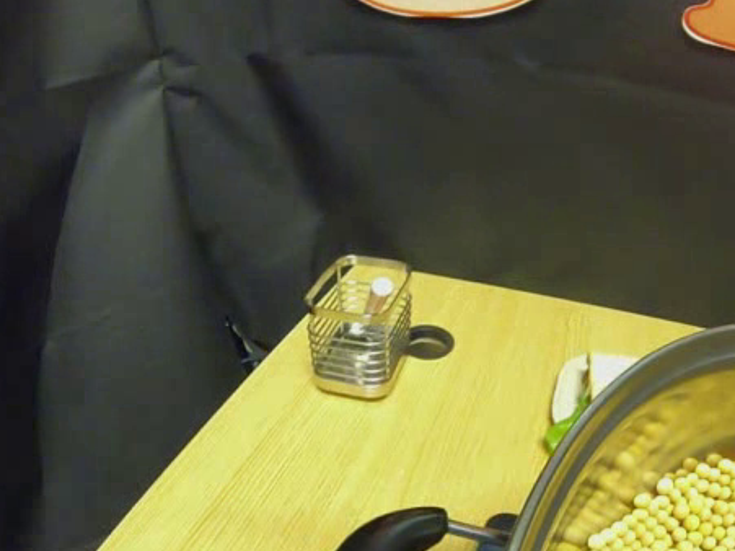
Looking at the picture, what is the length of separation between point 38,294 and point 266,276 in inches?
14.29

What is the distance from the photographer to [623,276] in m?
0.59

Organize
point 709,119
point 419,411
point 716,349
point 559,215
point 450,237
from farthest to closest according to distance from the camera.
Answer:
point 450,237 → point 559,215 → point 709,119 → point 419,411 → point 716,349

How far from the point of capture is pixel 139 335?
0.68m

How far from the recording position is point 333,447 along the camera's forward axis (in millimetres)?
377

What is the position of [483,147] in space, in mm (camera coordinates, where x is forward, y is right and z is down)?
(600, 136, -180)

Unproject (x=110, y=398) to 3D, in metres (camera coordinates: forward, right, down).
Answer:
(0.634, -0.362, 0.179)

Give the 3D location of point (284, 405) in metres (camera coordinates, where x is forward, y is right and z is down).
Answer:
(0.425, -0.073, 0.124)

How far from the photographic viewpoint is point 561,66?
510 mm

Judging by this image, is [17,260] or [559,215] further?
[559,215]

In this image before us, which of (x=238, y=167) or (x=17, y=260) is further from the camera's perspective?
(x=238, y=167)

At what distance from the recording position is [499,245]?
65.8 centimetres

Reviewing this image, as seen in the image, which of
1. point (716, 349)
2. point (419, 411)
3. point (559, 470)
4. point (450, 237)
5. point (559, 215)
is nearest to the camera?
point (559, 470)

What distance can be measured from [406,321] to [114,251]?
0.41 meters

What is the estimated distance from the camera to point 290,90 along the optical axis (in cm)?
66.5

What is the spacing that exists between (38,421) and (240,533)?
40.8 centimetres

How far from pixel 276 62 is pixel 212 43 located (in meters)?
0.10

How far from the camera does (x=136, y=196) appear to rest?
24.93 inches

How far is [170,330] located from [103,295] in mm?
137

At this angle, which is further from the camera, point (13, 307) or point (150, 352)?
point (150, 352)

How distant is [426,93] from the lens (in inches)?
23.46

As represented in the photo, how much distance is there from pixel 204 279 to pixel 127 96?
1.100 ft

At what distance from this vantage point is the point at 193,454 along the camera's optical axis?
0.37m
